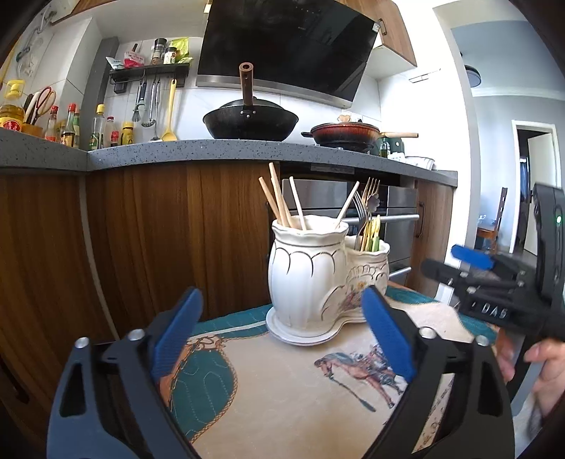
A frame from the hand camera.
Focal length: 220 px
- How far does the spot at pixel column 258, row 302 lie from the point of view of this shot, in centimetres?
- Roughly 55.2 cm from the viewpoint.
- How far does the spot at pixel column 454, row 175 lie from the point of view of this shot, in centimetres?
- Roughly 86.8 cm from the viewpoint.
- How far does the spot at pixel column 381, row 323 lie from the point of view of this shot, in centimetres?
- Roughly 8.6 cm from the viewpoint.
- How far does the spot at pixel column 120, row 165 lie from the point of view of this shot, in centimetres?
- Roughly 33.5 cm from the viewpoint.
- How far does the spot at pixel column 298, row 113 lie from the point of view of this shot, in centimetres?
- Roughly 106.9 cm from the viewpoint.
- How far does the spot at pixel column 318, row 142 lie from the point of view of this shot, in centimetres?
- Roughly 92.1 cm from the viewpoint.
